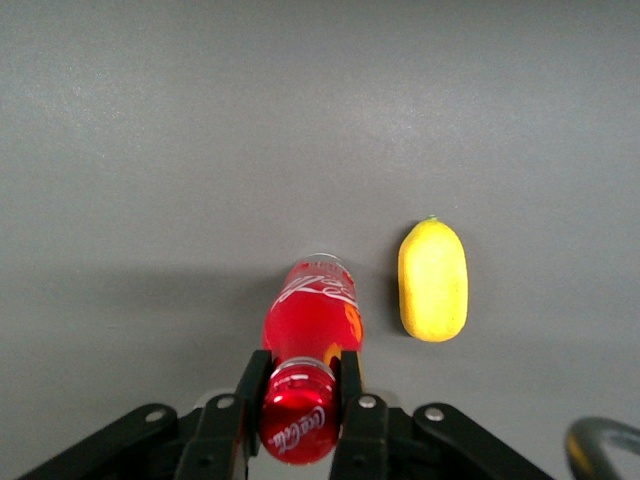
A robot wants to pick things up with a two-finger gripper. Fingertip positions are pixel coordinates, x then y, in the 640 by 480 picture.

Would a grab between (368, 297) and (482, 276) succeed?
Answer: Yes

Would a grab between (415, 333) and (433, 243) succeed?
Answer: No

